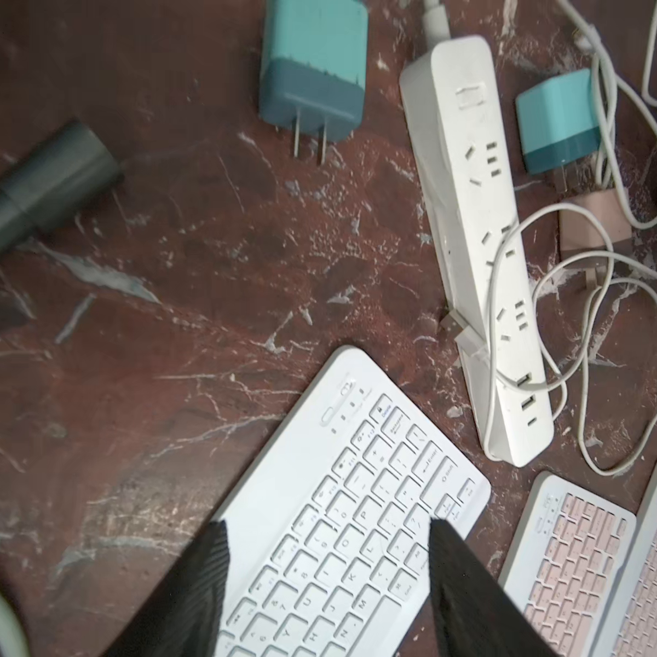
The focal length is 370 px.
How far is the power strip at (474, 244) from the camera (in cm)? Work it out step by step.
Actual size ~ 21.9 cm
Edges: (441, 41), (511, 463)
Size in pixels = sqrt((511 - 441)**2 + (463 - 41)**2) = 428 px
Depth = focal length * actual size / size in pixels = 370 * 21.9 / 428 = 18.9 cm
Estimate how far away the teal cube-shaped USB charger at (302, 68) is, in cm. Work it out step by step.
Actual size ~ 4.3 cm
Edges: (261, 66), (365, 71)
Size in pixels = sqrt((365 - 261)**2 + (71 - 66)**2) = 104 px
Depth = focal length * actual size / size in pixels = 370 * 4.3 / 104 = 15.3 cm
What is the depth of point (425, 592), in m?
0.23
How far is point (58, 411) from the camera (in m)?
0.14
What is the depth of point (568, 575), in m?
0.30
